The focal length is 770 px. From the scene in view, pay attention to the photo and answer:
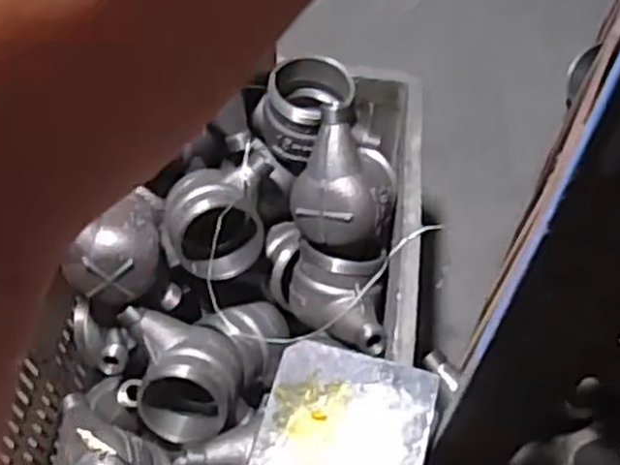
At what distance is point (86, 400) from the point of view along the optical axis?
722mm

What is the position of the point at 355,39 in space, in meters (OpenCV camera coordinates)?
(0.072, -0.308, 1.223)

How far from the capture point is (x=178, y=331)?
26.77 inches

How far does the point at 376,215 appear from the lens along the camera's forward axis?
0.663m

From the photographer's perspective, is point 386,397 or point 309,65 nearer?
point 386,397

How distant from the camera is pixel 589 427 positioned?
1.976 feet

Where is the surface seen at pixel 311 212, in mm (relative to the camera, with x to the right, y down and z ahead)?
(1, -17, 671)

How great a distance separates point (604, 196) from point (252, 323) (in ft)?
1.602

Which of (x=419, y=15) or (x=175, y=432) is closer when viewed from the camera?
(x=175, y=432)

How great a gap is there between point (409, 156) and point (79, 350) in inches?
14.07

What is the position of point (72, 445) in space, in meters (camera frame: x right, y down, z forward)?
(-0.198, 0.177, 0.633)

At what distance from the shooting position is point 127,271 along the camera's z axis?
63.3 cm

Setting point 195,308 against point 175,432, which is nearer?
point 175,432

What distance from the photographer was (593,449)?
0.570m

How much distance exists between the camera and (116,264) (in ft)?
2.063

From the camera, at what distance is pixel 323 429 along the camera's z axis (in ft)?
1.853

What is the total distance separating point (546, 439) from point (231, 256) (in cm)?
30.6

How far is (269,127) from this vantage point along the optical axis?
0.714m

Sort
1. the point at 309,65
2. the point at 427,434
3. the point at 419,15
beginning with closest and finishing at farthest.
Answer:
1. the point at 427,434
2. the point at 309,65
3. the point at 419,15

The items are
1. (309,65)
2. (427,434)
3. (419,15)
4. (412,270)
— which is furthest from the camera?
(419,15)

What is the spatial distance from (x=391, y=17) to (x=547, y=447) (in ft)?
2.505

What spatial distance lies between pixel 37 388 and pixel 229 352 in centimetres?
16.9
